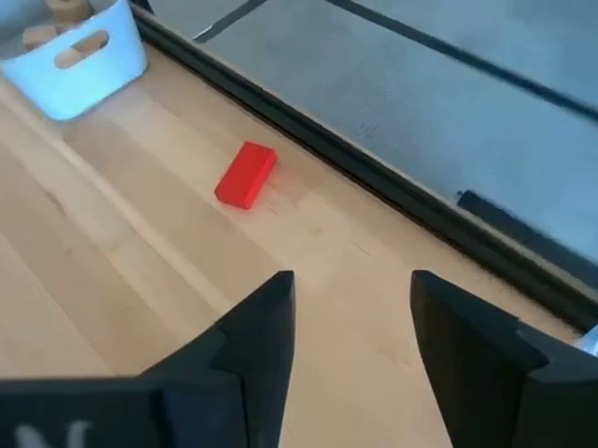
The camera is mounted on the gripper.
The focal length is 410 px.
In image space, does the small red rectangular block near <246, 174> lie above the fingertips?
yes
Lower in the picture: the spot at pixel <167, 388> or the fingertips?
the spot at pixel <167, 388>
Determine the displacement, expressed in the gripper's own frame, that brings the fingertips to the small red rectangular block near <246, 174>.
7.7 cm to the left, 3.2 cm down and 25.6 cm forward
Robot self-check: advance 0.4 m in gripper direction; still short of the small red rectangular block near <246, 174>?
no
